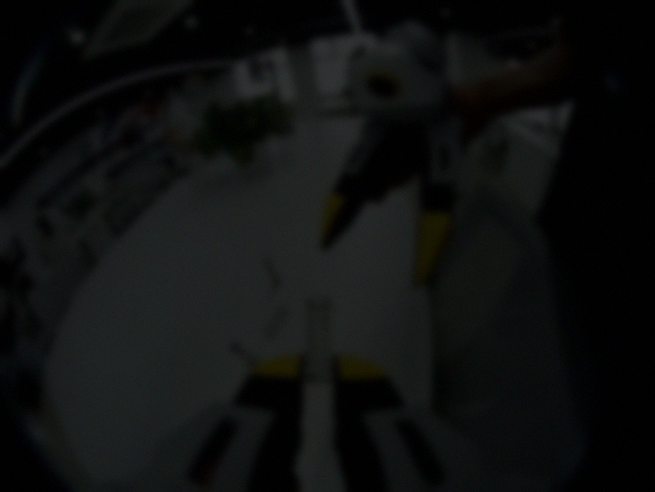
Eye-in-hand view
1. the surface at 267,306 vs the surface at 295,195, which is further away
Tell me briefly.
Farther: the surface at 295,195
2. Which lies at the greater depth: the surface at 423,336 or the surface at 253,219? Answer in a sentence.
The surface at 253,219 is deeper.
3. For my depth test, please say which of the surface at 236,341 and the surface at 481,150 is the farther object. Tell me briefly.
Probably the surface at 481,150.
